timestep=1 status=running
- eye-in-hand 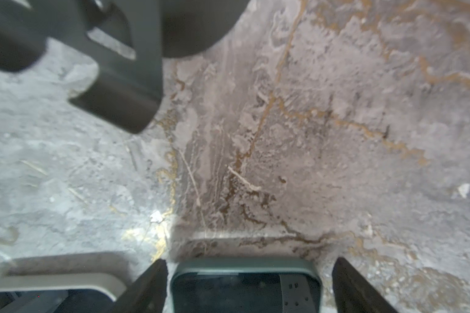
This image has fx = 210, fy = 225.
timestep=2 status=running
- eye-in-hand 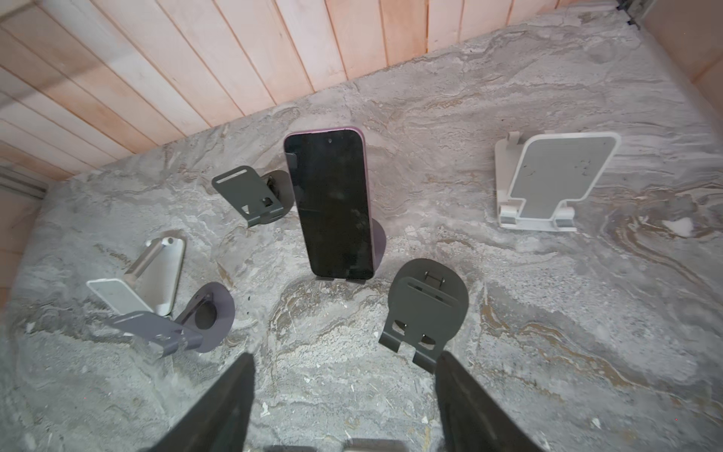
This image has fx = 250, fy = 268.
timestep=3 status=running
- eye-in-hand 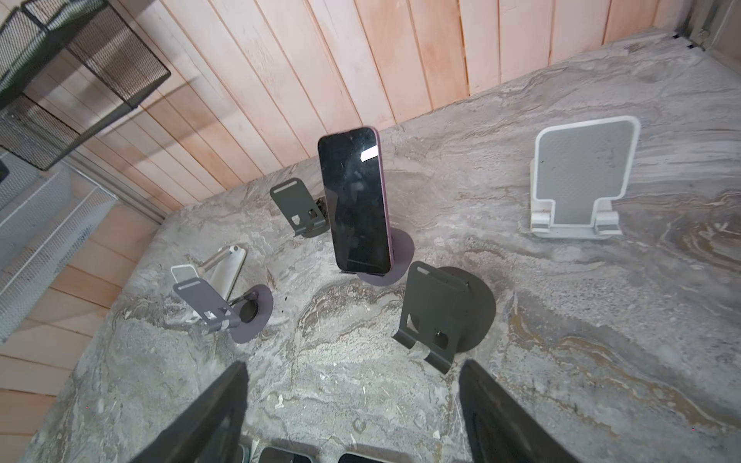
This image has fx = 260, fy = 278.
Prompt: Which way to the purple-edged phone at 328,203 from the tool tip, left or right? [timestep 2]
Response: Left

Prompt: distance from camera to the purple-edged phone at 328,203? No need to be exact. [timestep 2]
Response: Around 23 centimeters

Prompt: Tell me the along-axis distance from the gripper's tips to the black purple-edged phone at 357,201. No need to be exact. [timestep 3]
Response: Around 20 centimeters

